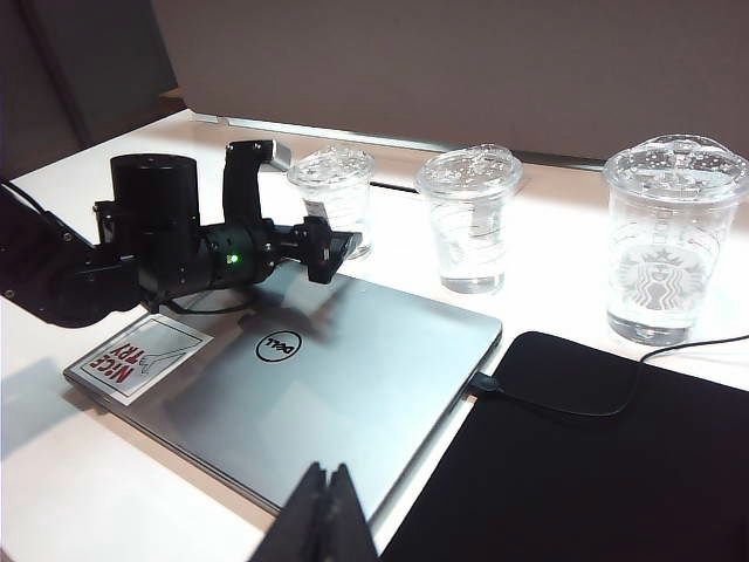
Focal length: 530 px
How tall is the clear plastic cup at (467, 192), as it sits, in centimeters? 12.6
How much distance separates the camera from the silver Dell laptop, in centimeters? 42.5
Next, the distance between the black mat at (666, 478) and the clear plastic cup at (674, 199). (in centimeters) 17.7
